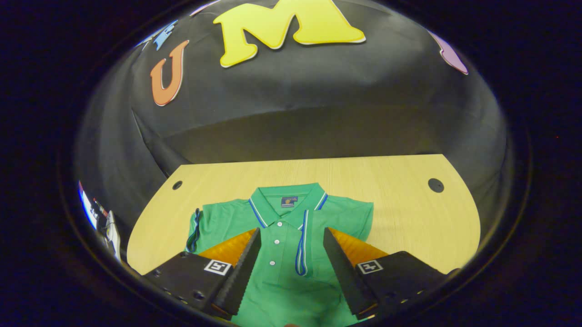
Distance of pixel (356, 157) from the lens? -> 40.5 cm
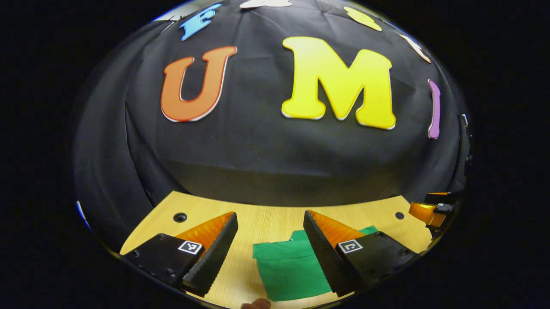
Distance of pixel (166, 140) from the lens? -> 38.1 cm
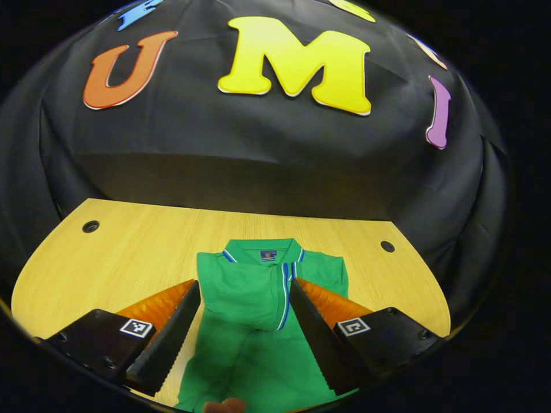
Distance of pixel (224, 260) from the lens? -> 33.1 cm
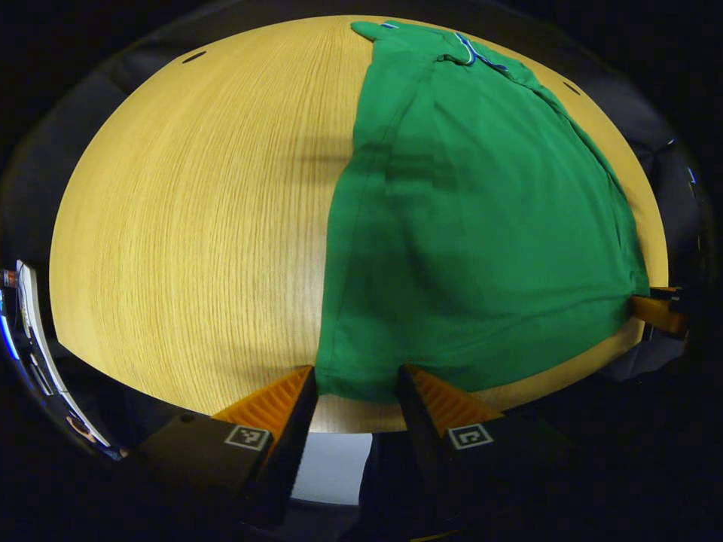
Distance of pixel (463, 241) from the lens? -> 15.4 cm
